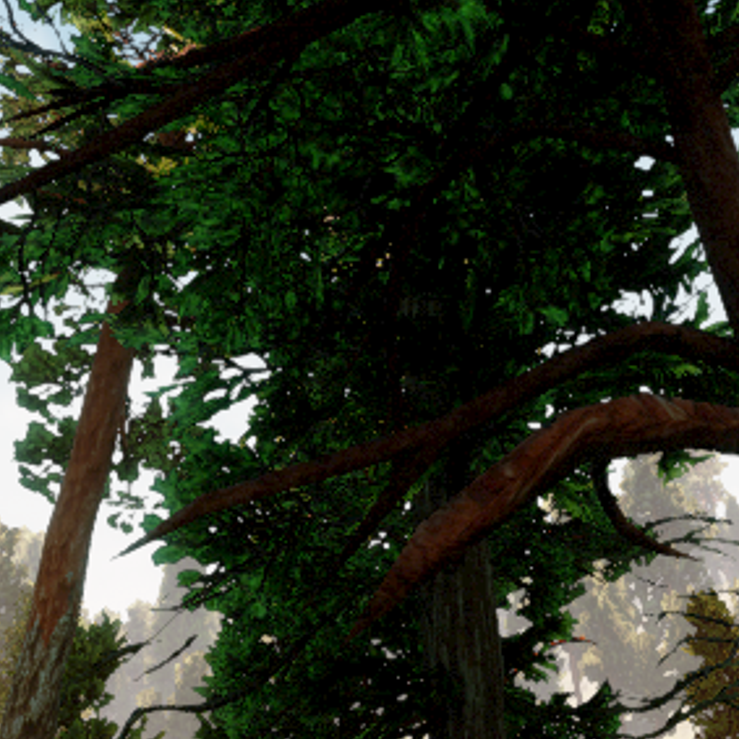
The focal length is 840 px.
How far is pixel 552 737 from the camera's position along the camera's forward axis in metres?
19.1

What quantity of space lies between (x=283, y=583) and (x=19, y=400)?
2831cm

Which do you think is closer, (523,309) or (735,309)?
(735,309)

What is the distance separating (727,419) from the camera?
158 centimetres

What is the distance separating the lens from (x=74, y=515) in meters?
26.0

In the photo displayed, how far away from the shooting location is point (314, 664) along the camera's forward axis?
1950cm

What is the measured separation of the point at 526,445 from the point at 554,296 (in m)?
10.3

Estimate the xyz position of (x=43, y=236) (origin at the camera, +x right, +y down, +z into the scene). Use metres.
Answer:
(-1.59, -0.67, 4.69)

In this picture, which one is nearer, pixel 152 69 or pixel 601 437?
pixel 601 437

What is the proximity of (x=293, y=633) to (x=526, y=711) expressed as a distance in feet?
25.8

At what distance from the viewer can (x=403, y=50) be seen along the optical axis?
4.83 meters

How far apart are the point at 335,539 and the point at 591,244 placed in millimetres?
18670

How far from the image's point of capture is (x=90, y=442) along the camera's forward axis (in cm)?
2744

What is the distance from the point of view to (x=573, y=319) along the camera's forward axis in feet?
37.6

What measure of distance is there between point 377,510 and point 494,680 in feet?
35.2

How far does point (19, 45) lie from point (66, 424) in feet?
97.0

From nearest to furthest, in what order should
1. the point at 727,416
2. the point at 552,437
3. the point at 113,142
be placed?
1. the point at 552,437
2. the point at 727,416
3. the point at 113,142

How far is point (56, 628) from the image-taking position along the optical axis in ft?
80.4

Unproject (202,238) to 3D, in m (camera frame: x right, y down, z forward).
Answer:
(-1.05, -0.87, 5.97)

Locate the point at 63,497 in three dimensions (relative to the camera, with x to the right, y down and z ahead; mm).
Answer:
(-8496, 3773, 26439)

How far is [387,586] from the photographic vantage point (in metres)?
1.11

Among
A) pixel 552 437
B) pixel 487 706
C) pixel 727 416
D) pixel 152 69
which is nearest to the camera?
pixel 552 437
